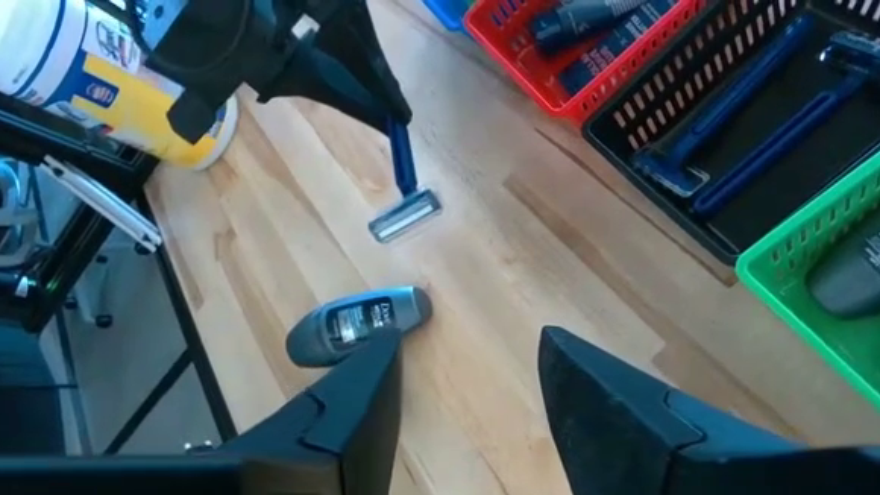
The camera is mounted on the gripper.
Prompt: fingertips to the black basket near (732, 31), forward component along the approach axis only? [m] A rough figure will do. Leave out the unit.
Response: 0.20

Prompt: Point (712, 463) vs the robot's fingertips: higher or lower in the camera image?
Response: lower

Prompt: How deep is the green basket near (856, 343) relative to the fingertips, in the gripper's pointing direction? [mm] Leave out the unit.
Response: 108

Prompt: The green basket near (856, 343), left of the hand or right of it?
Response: right

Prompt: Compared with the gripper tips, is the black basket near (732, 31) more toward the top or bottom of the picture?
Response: top

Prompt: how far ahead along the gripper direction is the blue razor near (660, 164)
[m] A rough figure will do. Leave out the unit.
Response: 0.19

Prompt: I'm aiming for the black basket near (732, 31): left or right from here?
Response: right

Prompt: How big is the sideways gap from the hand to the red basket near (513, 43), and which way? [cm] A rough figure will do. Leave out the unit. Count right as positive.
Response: +4

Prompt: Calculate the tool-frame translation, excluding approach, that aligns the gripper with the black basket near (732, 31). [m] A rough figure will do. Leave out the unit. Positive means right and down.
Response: [+0.15, -0.08]

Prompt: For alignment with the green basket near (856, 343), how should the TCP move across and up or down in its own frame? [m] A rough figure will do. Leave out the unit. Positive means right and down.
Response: [+0.19, +0.06]

